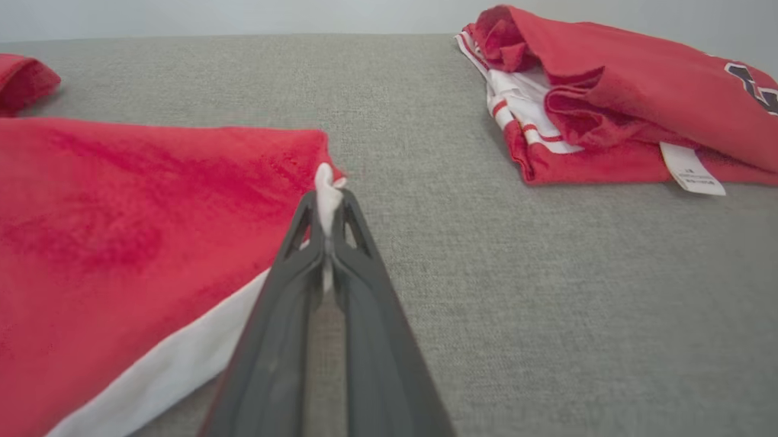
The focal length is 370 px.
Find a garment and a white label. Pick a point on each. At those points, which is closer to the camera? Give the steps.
Garment: pixel (68, 239), depth: about 14.4 cm
White label: pixel (685, 167), depth: about 19.5 cm
Comparison: 14.4 < 19.5
Closer to the camera: garment
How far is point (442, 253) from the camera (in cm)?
16.0
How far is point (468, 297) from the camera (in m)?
0.147
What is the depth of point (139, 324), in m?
0.126
